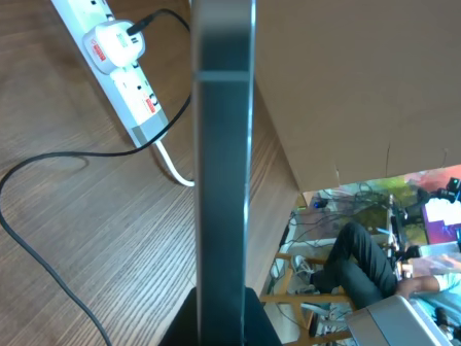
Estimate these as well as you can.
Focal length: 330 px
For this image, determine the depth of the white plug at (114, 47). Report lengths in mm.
370mm

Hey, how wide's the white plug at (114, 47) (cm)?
6.5cm

